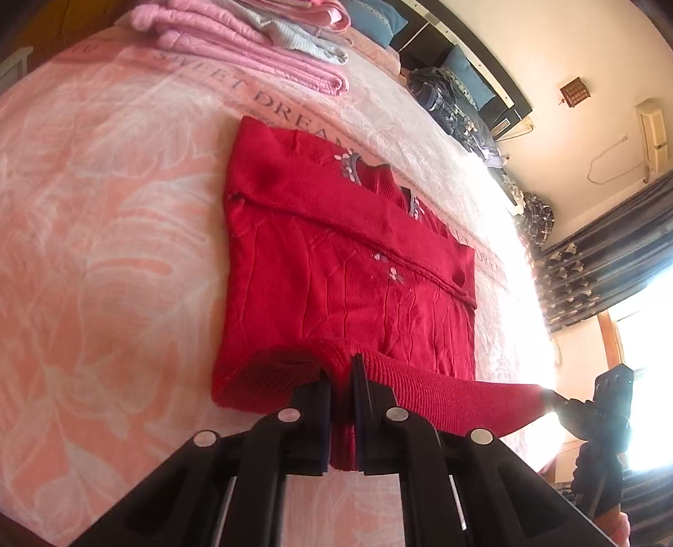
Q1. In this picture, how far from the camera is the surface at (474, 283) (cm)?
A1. The camera is 50 cm from the surface at (474, 283).

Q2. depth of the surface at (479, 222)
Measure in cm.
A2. Approximately 75 cm.

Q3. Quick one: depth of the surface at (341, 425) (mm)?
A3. The surface at (341, 425) sits about 95 mm away.

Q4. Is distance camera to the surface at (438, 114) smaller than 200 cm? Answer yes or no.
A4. Yes

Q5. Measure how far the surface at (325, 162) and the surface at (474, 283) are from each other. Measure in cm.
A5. Around 37 cm, point to point.

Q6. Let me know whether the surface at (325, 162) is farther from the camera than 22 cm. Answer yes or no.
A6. Yes

